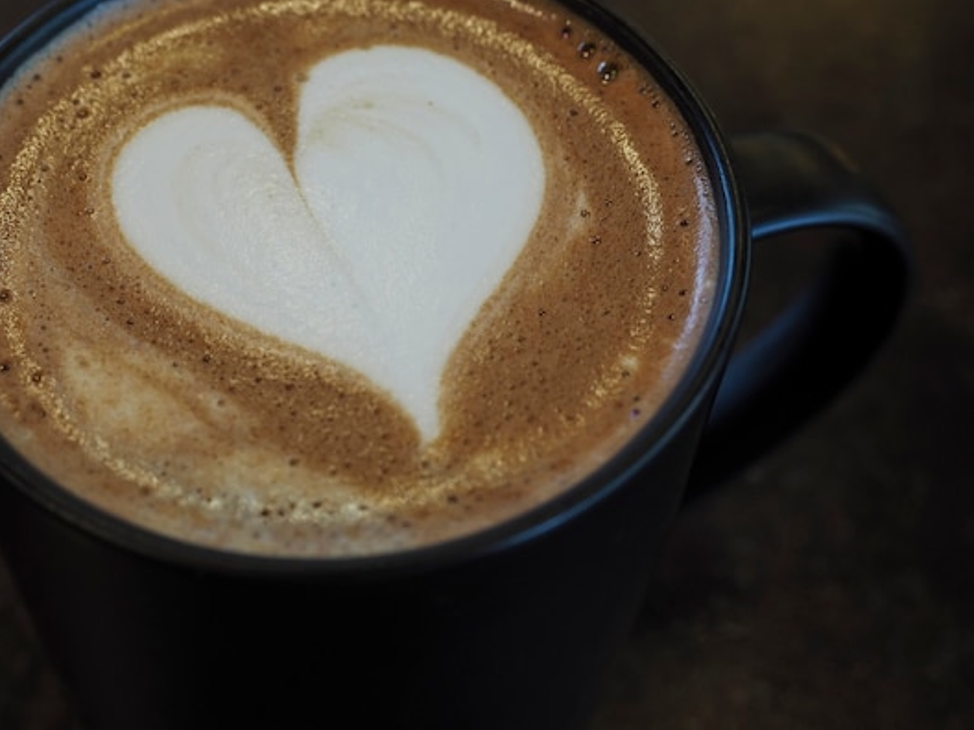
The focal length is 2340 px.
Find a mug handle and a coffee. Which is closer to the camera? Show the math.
Mug handle: pixel (816, 312), depth ≈ 28.5 cm
Coffee: pixel (327, 251), depth ≈ 25.0 cm
Compare the depths: 25.0 < 28.5
Closer: coffee
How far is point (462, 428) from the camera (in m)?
0.235
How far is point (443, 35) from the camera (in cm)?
27.3
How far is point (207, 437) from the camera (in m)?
0.234
